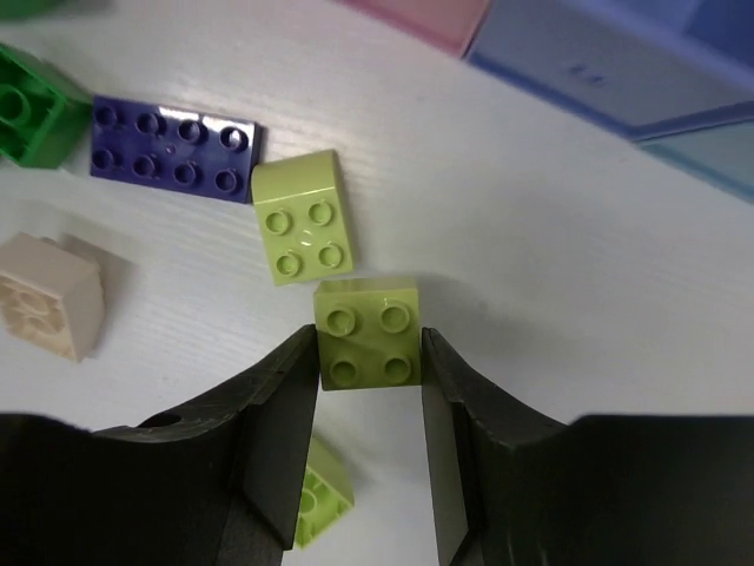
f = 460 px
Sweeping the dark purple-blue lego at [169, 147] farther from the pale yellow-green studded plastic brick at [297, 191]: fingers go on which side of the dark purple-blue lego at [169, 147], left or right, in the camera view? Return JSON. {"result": "right"}
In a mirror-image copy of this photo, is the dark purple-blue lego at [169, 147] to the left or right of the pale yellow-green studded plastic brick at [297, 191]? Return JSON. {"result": "right"}
